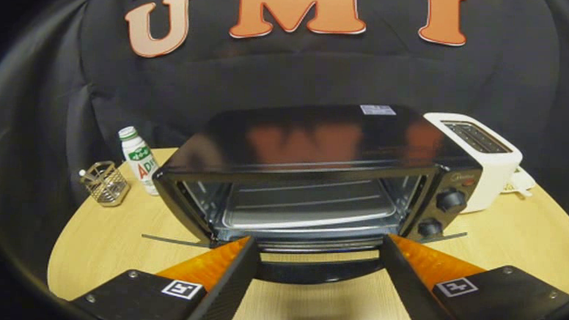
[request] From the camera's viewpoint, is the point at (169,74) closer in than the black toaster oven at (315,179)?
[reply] no
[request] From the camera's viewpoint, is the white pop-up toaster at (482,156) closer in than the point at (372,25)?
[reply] yes
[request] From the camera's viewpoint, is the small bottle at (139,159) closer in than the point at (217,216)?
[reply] no
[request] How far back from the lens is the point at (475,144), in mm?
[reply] Depth: 319 millimeters.
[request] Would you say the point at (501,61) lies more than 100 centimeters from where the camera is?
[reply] no
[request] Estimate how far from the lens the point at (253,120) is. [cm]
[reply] 37.0 centimeters from the camera.
